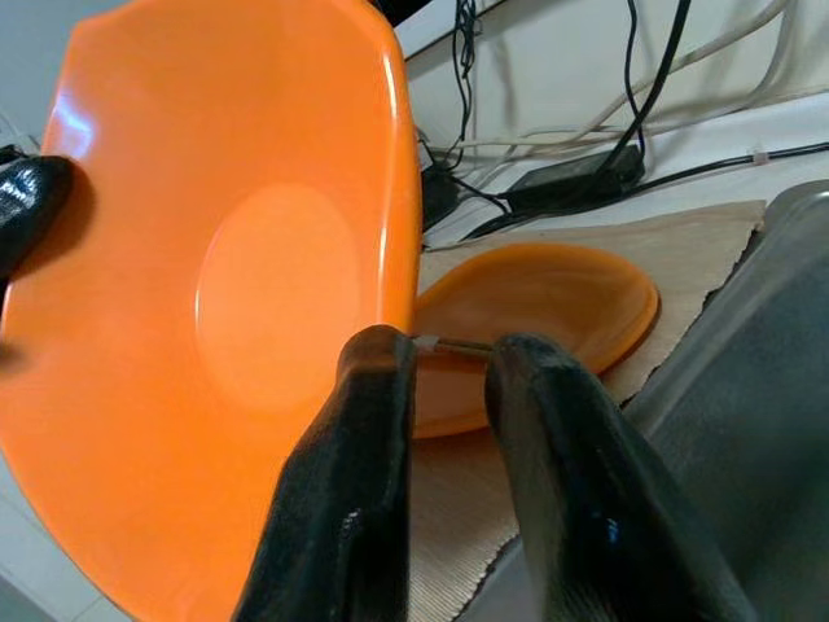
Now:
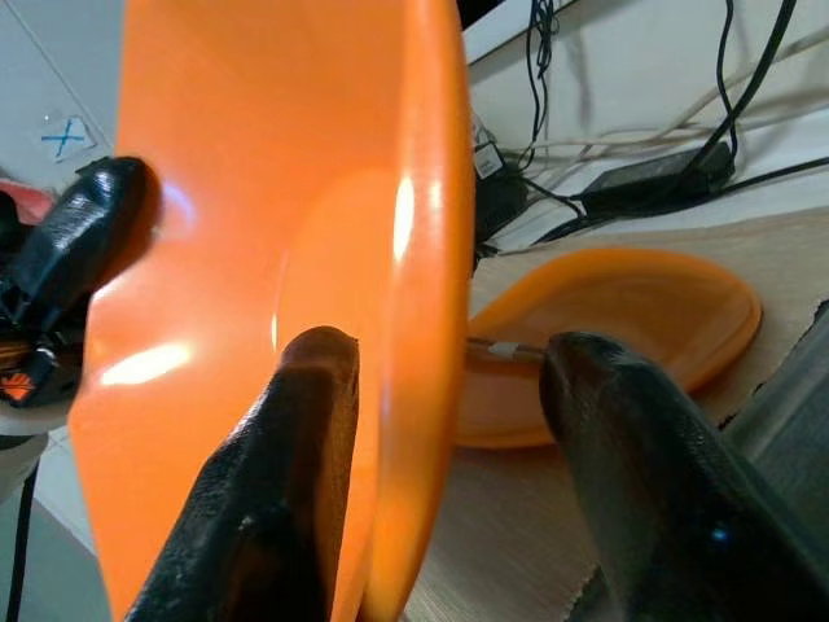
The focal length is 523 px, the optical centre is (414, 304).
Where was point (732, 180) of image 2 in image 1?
[642, 181]
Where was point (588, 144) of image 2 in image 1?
[513, 144]
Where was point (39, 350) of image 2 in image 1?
out of view
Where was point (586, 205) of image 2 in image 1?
[511, 203]
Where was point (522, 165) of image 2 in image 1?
[451, 164]
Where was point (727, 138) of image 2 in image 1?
[635, 141]
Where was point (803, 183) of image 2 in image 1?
[701, 184]
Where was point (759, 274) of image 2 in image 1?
[660, 267]
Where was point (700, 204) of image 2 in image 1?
[613, 202]
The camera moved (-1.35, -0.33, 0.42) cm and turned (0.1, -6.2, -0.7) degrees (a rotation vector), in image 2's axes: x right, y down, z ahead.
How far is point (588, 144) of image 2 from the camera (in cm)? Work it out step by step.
Match in image 1: (513, 144)
Lens distortion: small
Without the rotation = (513, 144) rotated by (-0.1, 6.2, 0.7) degrees = (575, 142)
Shift in x = 575 - 588 = -13 px
Pixels from centre = 575 - 414 = 161 px
Depth = (focal length · move right - pixels from centre · move ahead) / shift = (523 · (-1.35) - 161 · 0.42) / (-13) = (-706.05 - 67.62) / (-13) = -773.67 / (-13) = 59.5 cm
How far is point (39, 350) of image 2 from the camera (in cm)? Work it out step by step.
Match in image 1: out of view, so can't triangulate
Depth ≈ 19.9 cm
